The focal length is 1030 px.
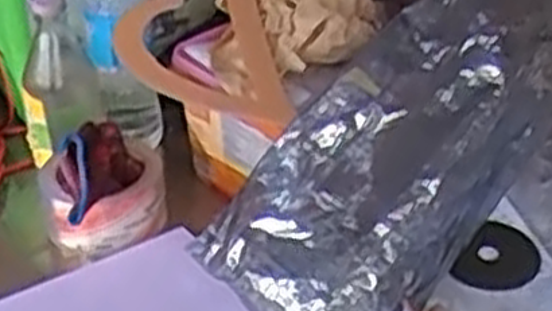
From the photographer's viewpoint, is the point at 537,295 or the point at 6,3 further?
the point at 6,3

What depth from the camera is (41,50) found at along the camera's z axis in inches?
35.98

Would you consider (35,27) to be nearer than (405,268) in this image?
No

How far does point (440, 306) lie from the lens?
0.77 meters

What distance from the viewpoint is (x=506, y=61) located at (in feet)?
2.48

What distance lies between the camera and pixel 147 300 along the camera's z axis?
2.819 ft

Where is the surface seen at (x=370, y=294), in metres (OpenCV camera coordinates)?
(0.067, 0.098, 0.730)

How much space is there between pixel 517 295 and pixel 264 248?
204 mm

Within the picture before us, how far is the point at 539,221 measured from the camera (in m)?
0.86

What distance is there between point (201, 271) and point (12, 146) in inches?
11.20

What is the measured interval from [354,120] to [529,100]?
0.14 metres

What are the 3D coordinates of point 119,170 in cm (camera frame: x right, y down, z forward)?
(-13.6, 1.3, 90.0)

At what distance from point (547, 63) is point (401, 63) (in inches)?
4.55

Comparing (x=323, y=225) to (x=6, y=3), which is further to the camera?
(x=6, y=3)

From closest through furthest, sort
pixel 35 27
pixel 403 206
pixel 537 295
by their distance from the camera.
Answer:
pixel 403 206, pixel 537 295, pixel 35 27

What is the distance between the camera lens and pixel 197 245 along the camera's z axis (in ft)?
2.79

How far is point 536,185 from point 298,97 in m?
0.21

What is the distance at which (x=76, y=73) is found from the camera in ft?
3.17

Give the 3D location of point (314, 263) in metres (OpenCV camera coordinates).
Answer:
(0.029, 0.079, 0.764)

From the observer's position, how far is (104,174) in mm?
901

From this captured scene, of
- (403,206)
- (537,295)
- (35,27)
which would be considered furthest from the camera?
(35,27)

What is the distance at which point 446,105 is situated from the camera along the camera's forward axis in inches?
30.22

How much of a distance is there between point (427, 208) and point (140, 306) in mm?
264
